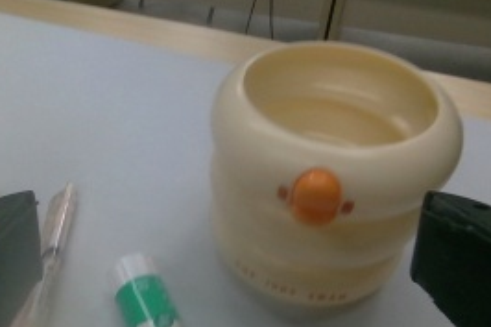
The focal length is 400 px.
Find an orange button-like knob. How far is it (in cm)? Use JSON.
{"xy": [316, 196], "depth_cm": 13.9}
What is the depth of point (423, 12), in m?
1.226
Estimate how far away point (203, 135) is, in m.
0.299
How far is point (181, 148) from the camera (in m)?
0.289
